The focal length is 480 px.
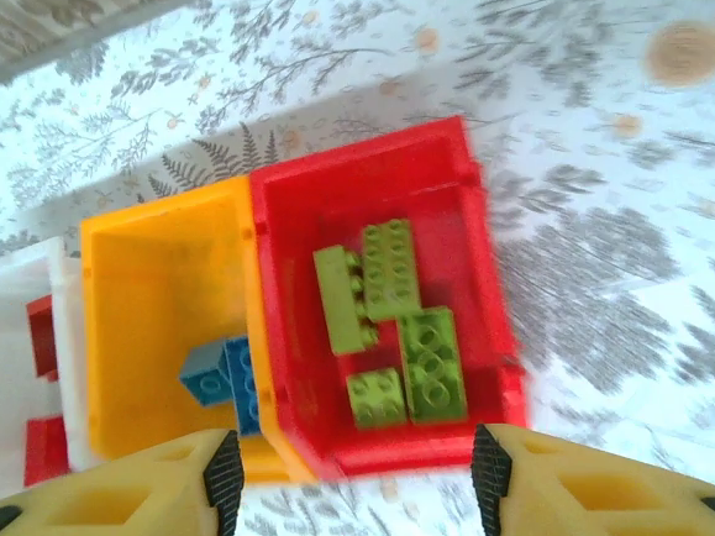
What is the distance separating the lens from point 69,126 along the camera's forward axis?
41.6 cm

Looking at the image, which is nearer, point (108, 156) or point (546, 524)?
point (546, 524)

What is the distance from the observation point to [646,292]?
27.5 cm

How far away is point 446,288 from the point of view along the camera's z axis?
30.3 cm

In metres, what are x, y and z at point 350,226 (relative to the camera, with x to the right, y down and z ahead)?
(-0.005, -0.028, 0.324)

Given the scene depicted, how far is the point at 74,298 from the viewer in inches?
11.76

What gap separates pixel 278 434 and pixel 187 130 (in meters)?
0.254

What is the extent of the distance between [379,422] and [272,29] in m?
0.300

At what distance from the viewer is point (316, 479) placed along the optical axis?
27.7 cm

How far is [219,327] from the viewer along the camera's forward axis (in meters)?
0.346

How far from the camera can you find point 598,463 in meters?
0.073

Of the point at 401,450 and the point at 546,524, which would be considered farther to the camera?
the point at 401,450

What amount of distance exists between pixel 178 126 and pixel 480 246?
0.274 meters

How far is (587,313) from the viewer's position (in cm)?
28.3

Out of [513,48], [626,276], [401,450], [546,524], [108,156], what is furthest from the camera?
[108,156]

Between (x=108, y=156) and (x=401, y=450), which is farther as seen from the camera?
(x=108, y=156)

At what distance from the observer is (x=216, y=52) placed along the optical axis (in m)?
0.382

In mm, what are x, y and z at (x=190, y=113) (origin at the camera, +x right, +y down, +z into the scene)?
(-133, -124, 381)

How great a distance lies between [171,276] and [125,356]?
0.247 feet

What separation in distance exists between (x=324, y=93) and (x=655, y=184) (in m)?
0.224

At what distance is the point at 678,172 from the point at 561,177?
63mm

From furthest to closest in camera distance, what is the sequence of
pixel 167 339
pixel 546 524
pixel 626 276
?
pixel 167 339, pixel 626 276, pixel 546 524

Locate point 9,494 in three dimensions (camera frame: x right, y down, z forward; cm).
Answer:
(-24.7, 16.1, 33.6)
